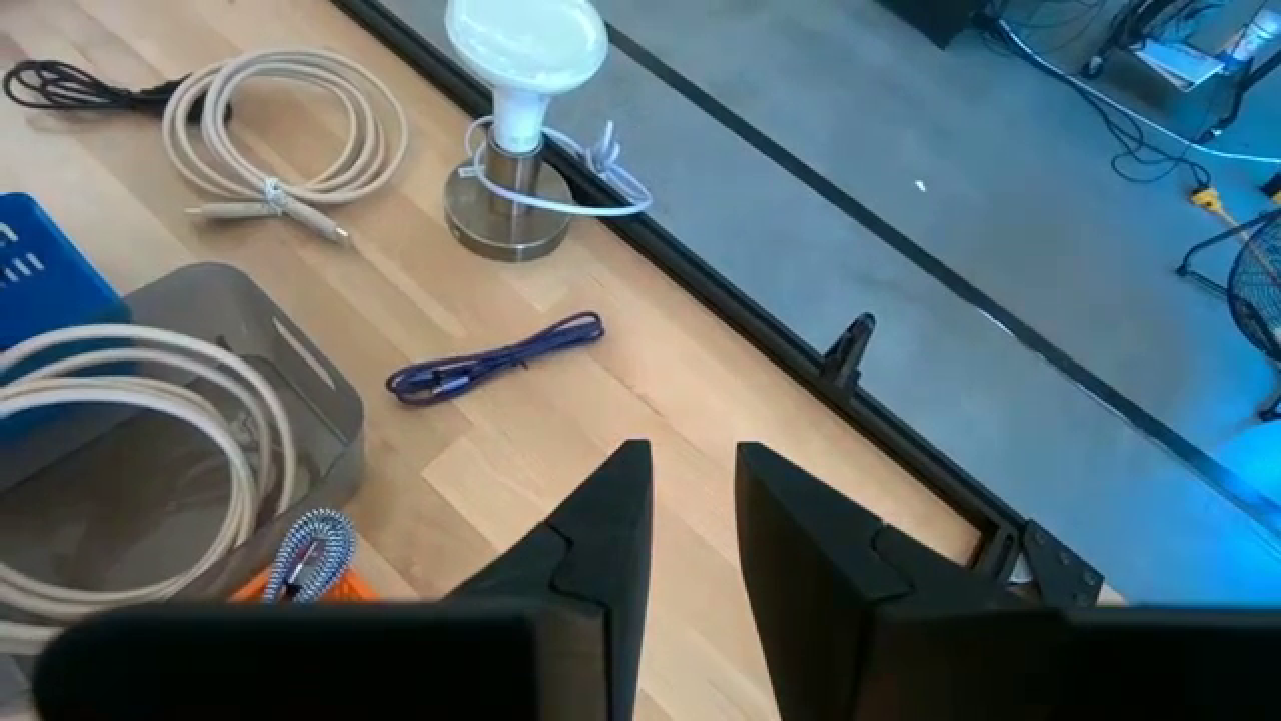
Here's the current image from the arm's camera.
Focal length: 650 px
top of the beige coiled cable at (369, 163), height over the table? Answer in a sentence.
It reaches 22 mm.
